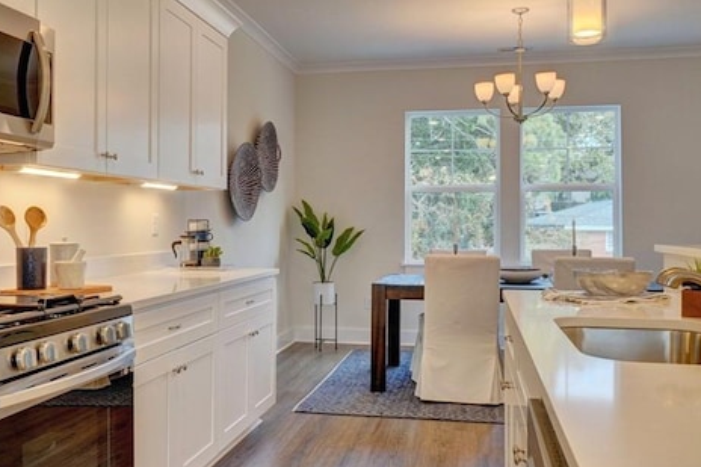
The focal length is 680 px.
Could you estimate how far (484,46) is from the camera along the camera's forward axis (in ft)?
18.7

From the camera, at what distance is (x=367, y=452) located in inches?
135

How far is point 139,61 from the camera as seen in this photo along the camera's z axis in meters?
2.94

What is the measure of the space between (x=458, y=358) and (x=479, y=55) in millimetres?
2986

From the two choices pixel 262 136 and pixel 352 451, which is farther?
pixel 262 136

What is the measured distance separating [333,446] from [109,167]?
1.82 metres

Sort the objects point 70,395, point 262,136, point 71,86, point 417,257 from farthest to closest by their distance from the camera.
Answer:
1. point 417,257
2. point 262,136
3. point 71,86
4. point 70,395

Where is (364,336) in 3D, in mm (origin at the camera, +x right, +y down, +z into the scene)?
(132, 971, 6431)

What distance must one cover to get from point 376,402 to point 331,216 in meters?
2.47

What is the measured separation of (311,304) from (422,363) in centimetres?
229

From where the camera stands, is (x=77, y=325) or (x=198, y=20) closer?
(x=77, y=325)

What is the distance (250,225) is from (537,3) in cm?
264

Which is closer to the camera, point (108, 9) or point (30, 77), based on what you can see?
point (30, 77)

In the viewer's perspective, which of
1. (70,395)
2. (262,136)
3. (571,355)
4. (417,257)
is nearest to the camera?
(571,355)

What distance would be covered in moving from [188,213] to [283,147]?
207cm

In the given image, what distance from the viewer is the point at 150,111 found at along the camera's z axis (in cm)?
304

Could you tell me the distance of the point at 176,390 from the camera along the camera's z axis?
8.72 feet

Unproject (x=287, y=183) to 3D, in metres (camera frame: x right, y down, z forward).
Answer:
(-0.59, -0.47, 6.30)

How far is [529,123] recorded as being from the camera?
6157 millimetres

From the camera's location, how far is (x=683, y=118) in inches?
232

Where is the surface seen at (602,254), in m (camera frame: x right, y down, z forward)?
(2.20, 0.18, 6.06)

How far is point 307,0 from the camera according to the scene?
175 inches

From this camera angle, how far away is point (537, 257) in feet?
17.3
